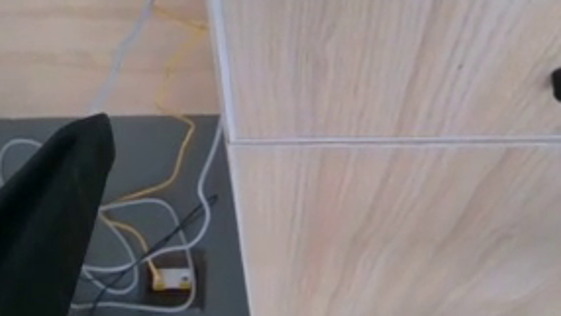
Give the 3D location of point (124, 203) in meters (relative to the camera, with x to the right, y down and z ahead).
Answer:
(-0.239, 0.071, 1.026)

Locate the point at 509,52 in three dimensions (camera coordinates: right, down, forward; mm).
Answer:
(98, -45, 275)

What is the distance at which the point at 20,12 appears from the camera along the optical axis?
0.87m

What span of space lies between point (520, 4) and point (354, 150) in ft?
0.42

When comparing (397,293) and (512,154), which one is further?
(397,293)

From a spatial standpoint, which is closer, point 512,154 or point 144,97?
point 512,154

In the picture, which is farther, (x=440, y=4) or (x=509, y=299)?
(x=509, y=299)

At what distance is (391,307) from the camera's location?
66.2 cm

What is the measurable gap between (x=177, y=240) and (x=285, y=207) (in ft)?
2.02

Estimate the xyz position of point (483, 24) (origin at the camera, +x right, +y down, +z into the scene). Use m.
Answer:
(0.082, -0.053, 0.258)

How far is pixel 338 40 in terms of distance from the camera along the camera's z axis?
265 millimetres

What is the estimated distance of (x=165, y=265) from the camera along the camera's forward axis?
99.0 centimetres

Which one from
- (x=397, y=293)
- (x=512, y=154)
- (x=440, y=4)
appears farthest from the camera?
(x=397, y=293)

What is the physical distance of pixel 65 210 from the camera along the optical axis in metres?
0.11

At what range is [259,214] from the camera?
42.6 centimetres

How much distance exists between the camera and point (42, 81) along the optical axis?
3.266 ft

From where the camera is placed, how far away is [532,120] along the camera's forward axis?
327 mm

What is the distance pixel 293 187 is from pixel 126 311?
0.66 metres

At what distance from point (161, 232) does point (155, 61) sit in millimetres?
258

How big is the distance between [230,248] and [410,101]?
739 millimetres

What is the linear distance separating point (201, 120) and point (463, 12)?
0.85m

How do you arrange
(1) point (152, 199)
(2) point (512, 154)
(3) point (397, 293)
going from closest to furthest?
1. (2) point (512, 154)
2. (3) point (397, 293)
3. (1) point (152, 199)

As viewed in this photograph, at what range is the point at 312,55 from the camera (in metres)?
0.27
